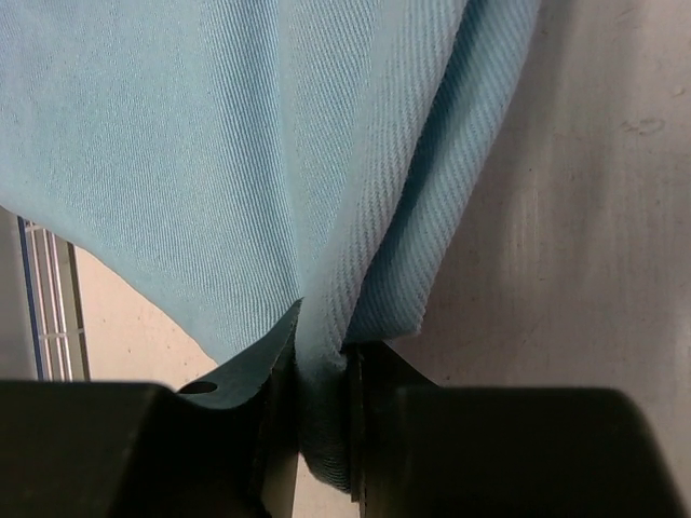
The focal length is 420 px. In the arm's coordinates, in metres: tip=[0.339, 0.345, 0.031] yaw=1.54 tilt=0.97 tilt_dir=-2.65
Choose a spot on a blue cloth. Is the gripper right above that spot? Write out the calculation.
Blue cloth: at (253, 157)
Going straight down, the gripper lands at: (345, 307)
Error right in the image ≈ -0.033 m
Error up in the image ≈ 0.056 m
Image right, in the arm's axes = (cos(yaw), sin(yaw)) = (cos(1.54), sin(1.54)) = (0.031, 1.000)
Image up, in the arm's axes = (-sin(yaw), cos(yaw)) = (-1.000, 0.031)
Move = error right × image right + error up × image up = -0.033 × (0.031, 1.000) + 0.056 × (-1.000, 0.031) = (-0.057, -0.031) m
Goal = tip + move = (0.339, 0.345) + (-0.057, -0.031) = (0.282, 0.314) m
Distance to move = √((-0.057)² + (-0.031)²) = 0.065 m
Lined up (within 0.02 m)? 0.065 ≥ 0.02, so no
